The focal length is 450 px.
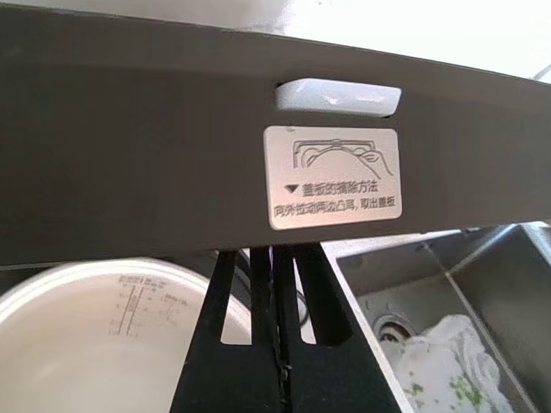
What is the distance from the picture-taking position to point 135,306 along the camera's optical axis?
38.4 cm

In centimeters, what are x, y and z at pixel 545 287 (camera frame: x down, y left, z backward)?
(15.8, -51.3, -92.7)

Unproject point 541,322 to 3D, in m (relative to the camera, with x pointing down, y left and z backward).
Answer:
(0.226, -0.511, -0.931)

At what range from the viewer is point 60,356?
36.4 centimetres

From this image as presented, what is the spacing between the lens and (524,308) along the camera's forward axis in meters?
0.956

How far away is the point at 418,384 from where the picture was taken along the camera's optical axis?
33.69 inches

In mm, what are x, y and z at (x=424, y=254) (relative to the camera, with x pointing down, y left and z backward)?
(92, -276, -886)

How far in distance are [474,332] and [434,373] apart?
16.5 cm

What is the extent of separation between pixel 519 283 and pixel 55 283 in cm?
92.2

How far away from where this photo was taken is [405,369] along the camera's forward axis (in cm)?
85.3

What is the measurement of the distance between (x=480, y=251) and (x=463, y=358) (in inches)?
8.98

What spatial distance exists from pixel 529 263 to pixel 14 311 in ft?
3.081

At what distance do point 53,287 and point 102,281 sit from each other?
0.121ft

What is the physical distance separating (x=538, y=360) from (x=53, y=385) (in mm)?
919

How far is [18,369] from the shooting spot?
1.071 feet

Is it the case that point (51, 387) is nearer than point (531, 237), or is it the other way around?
point (51, 387)

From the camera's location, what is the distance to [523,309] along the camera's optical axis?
958 mm

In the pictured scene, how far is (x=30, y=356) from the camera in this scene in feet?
1.106

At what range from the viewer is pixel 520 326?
3.159ft
